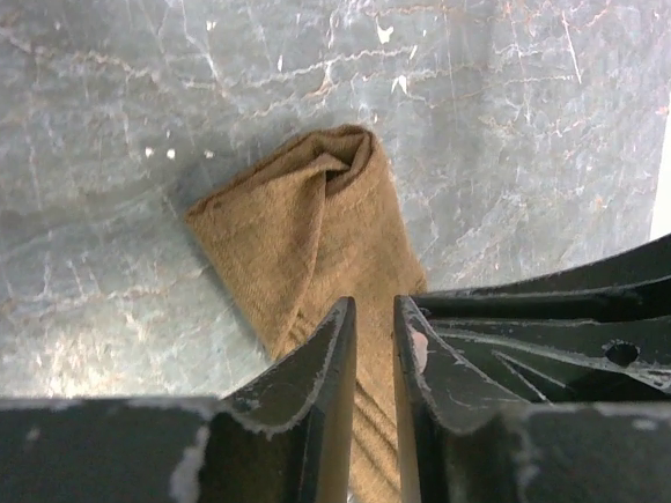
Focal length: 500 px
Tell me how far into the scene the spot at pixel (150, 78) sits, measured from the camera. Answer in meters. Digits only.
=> 0.158
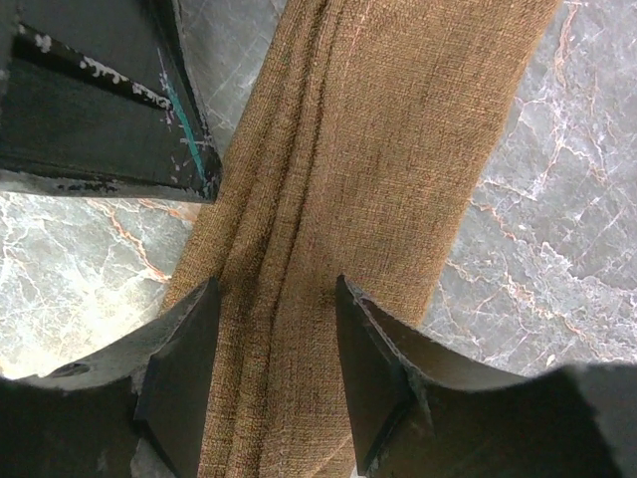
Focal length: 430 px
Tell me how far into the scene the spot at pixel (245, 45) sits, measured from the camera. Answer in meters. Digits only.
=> 0.143
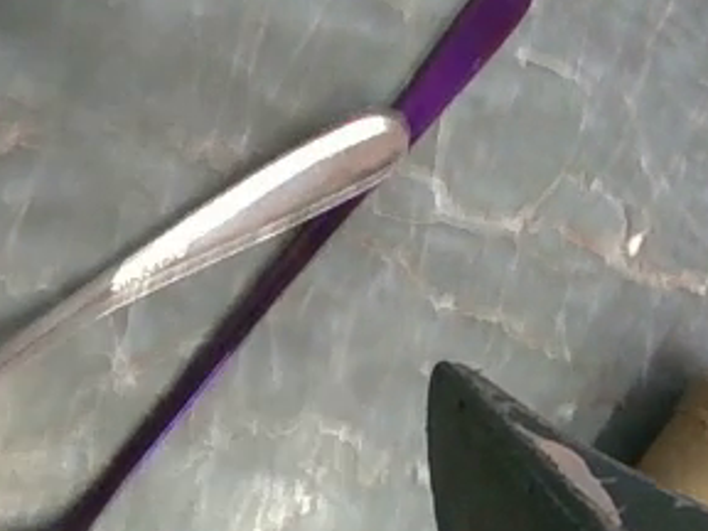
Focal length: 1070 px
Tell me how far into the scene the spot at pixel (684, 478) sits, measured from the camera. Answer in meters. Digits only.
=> 0.265
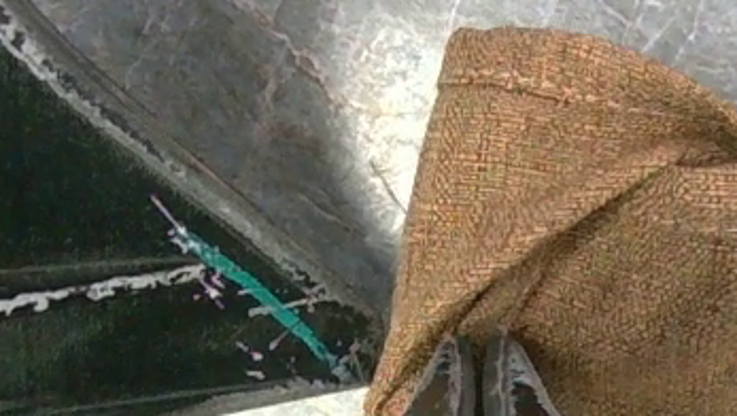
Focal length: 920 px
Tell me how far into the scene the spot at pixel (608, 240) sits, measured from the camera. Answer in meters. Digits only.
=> 0.132
